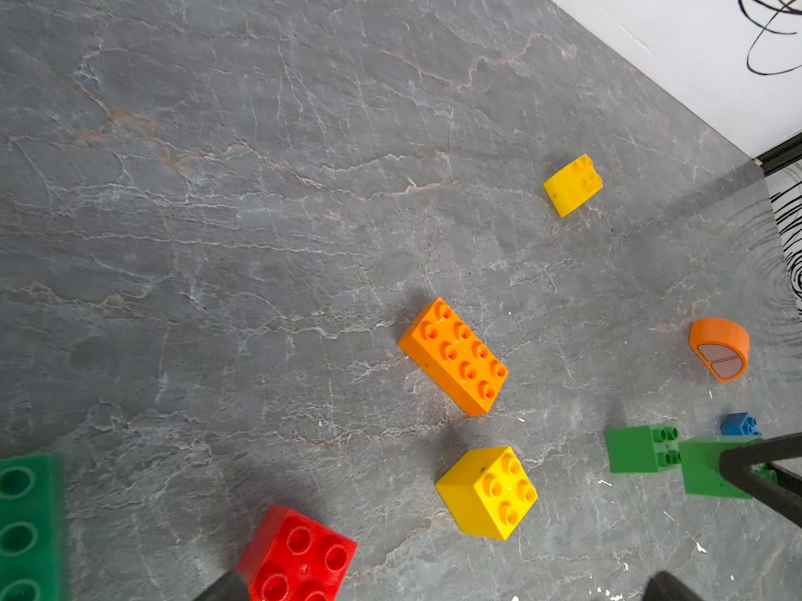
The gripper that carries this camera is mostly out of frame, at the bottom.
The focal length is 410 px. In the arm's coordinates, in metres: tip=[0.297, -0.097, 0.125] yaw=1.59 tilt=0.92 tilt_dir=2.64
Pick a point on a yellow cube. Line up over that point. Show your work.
Yellow cube: at (487, 490)
Where the gripper would land: (339, 547)
Error right in the image: about 0.073 m
Error up in the image: about 0.019 m
Image right, in the arm's axes = (cos(yaw), sin(yaw)) = (cos(1.59), sin(1.59)) = (-0.019, 1.000)
Image up, in the arm's axes = (-sin(yaw), cos(yaw)) = (-1.000, -0.019)
Move = error right * image right + error up * image up = 0.073 * (-0.019, 1.000) + 0.019 * (-1.000, -0.019) = (-0.020, 0.073) m
New position = tip + move = (0.297, -0.097) + (-0.020, 0.073) = (0.277, -0.024) m
Length of the move = sqrt((-0.020)^2 + 0.073^2) = 0.076 m
Lined up to begin with (within 0.02 m)? 0.076 >= 0.02, so no
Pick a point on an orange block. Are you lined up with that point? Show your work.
Orange block: at (438, 340)
Where the gripper would land: (339, 547)
Error right in the image: about 0.057 m
Error up in the image: about 0.094 m
Image right, in the arm's axes = (cos(yaw), sin(yaw)) = (cos(1.59), sin(1.59)) = (-0.019, 1.000)
Image up, in the arm's axes = (-sin(yaw), cos(yaw)) = (-1.000, -0.019)
Move = error right * image right + error up * image up = 0.057 * (-0.019, 1.000) + 0.094 * (-1.000, -0.019) = (-0.095, 0.055) m
New position = tip + move = (0.297, -0.097) + (-0.095, 0.055) = (0.202, -0.042) m
Length of the move = sqrt((-0.095)^2 + 0.055^2) = 0.110 m
Lined up (within 0.02 m)? 0.110 >= 0.02, so no
